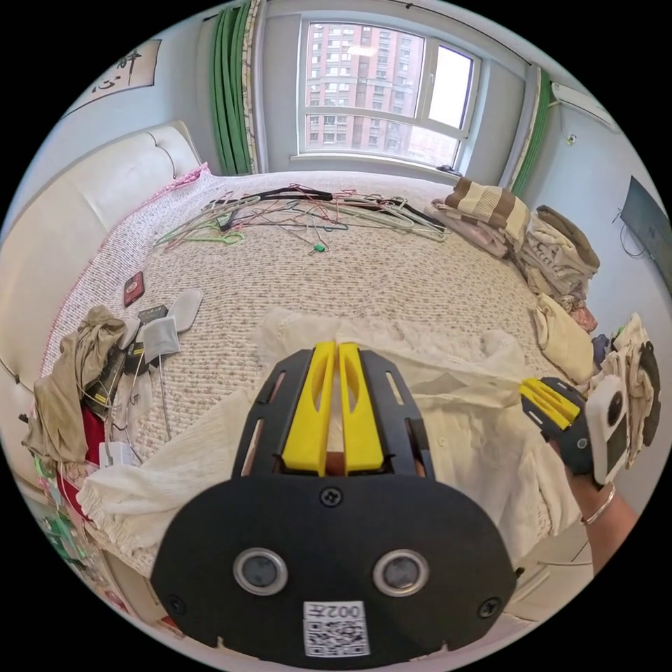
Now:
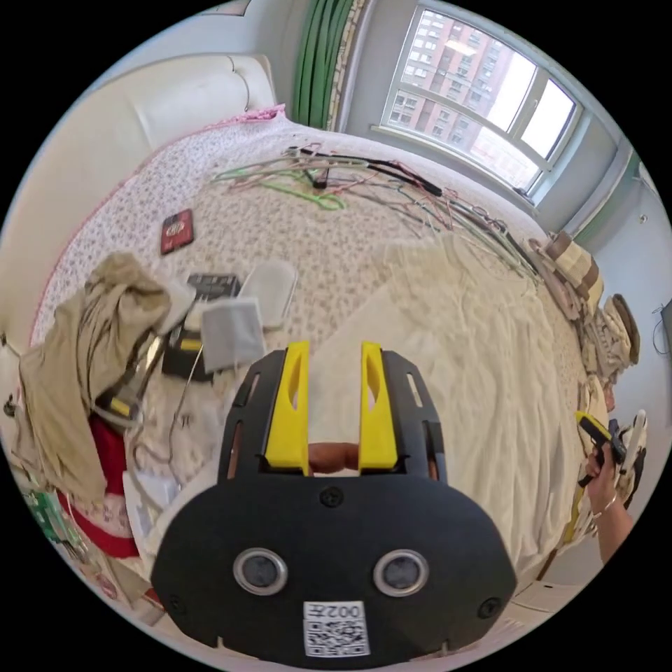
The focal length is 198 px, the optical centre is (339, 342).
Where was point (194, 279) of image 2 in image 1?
[141, 313]
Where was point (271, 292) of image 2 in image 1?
[184, 310]
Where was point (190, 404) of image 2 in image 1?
[138, 388]
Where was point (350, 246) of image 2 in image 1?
[241, 264]
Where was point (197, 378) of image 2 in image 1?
[141, 371]
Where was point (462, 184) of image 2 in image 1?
[366, 181]
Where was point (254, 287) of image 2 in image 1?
[174, 309]
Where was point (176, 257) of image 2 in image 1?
[133, 306]
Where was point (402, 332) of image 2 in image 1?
[271, 310]
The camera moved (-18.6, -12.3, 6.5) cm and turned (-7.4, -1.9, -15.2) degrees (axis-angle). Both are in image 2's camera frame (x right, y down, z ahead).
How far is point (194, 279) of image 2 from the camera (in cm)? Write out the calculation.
In image 1: (141, 313)
Lens distortion: too large to triangulate
Depth by eye ~ 23.5 cm
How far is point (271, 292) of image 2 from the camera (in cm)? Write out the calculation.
In image 1: (184, 310)
Lens distortion: too large to triangulate
Depth by eye ~ 27.4 cm
